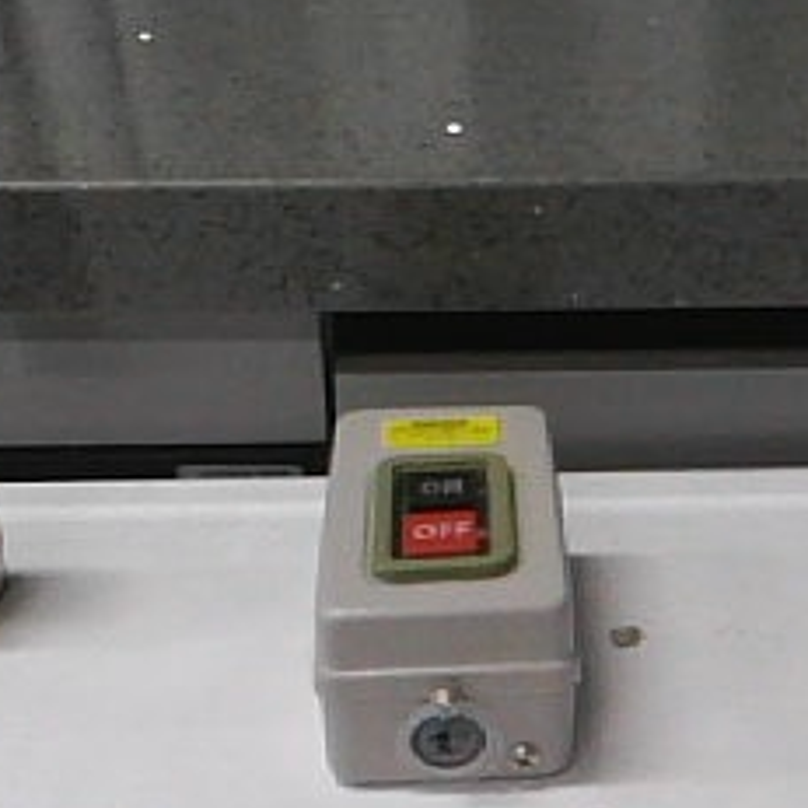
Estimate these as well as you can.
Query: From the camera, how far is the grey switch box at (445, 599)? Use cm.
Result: 37.5cm
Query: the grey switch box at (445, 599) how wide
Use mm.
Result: 57mm
